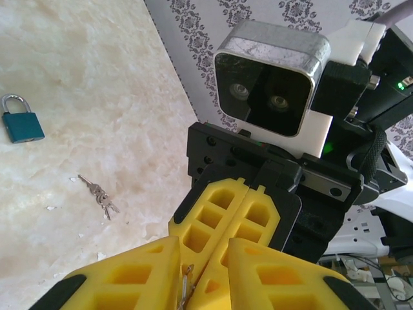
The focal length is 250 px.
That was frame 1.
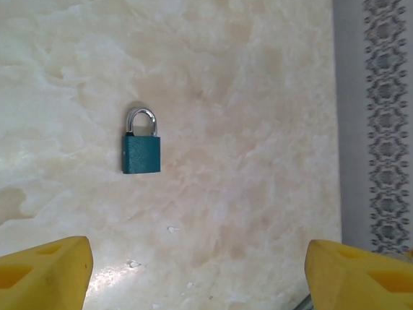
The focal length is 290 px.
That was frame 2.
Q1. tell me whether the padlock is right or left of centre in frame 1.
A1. left

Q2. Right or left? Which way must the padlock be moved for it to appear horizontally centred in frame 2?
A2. right

